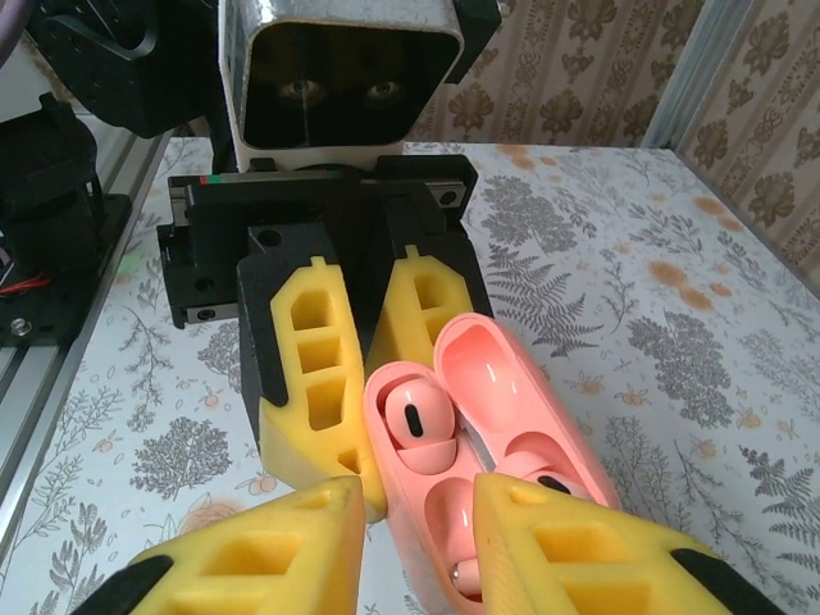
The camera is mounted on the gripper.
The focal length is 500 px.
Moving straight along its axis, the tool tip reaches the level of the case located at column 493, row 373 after 2.7 cm.
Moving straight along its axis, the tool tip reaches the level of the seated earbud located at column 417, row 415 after 1.8 cm.
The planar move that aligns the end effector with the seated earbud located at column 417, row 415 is 0.0 cm to the left and 0.5 cm up.
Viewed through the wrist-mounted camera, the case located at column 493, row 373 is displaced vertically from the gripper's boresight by 1.0 cm up.
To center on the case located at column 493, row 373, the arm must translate right.
